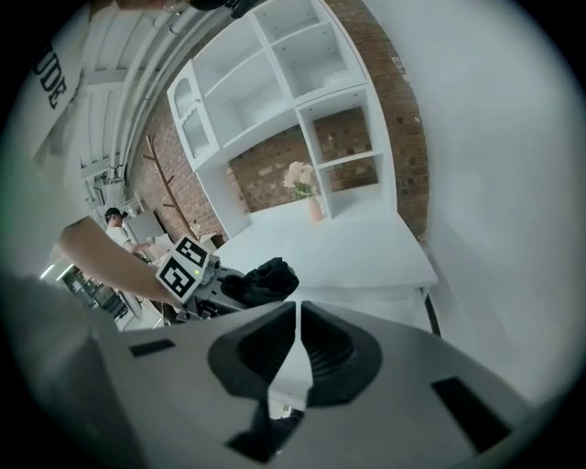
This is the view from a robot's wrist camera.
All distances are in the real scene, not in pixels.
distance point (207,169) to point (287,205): 60 cm
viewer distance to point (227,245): 85 cm
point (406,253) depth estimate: 32 cm
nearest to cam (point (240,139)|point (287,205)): point (240,139)
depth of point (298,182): 55 cm
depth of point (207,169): 78 cm
